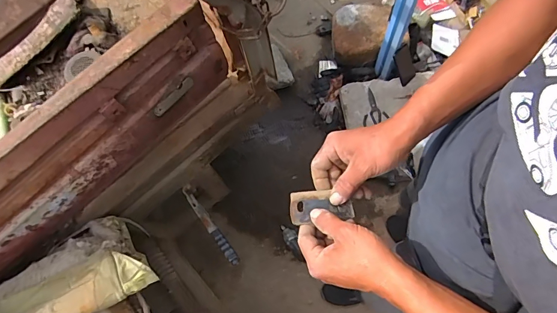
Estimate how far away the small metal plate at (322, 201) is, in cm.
48.4
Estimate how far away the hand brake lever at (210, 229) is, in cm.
90.4
